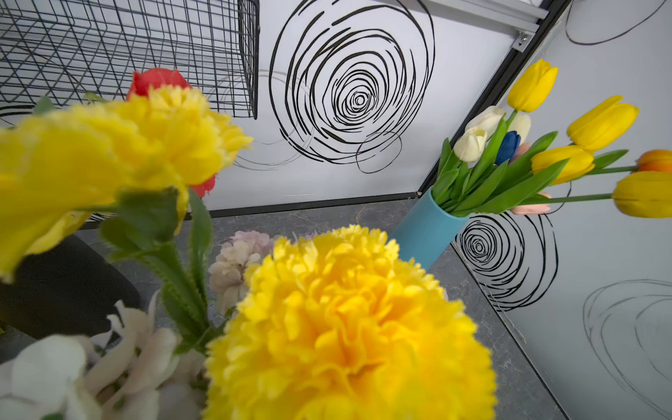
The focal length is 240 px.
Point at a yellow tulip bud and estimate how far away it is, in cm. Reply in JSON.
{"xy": [528, 93], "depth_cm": 24.6}
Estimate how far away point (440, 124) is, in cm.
57.4
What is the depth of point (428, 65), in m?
0.451
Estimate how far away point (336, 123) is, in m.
0.483
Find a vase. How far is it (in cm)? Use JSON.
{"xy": [428, 229], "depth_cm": 36.6}
